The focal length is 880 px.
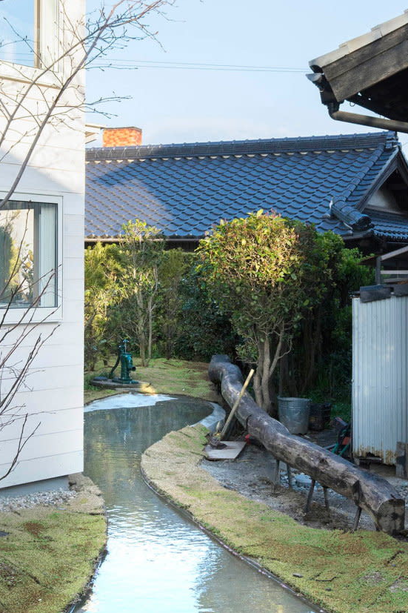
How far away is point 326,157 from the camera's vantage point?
69.3 ft

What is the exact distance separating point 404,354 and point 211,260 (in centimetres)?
370

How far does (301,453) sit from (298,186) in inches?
488

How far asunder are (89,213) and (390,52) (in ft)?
45.4

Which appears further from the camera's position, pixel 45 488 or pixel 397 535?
pixel 45 488

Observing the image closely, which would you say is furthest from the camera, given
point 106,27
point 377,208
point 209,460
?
point 377,208

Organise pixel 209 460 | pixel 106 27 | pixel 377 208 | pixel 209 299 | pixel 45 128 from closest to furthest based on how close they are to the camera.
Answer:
pixel 106 27
pixel 45 128
pixel 209 460
pixel 209 299
pixel 377 208

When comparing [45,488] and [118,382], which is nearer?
[45,488]

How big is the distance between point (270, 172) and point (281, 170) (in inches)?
11.0

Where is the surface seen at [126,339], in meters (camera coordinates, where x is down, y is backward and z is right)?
(0.62, -16.25, -1.45)

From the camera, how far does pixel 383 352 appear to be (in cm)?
930

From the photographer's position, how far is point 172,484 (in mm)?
8624

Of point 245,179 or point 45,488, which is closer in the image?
point 45,488

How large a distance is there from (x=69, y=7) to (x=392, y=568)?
5.59 meters

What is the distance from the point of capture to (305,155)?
71.2ft

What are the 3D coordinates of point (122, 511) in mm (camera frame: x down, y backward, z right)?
(1802, -7730, -719)

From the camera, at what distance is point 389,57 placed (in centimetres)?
824

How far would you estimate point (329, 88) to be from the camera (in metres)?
8.76

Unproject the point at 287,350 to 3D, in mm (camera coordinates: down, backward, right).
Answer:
(645, -13004, 1235)

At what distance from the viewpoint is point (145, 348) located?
1717 cm

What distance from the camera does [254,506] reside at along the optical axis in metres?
7.86

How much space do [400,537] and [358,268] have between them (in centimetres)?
733

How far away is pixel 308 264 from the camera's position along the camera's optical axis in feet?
39.6
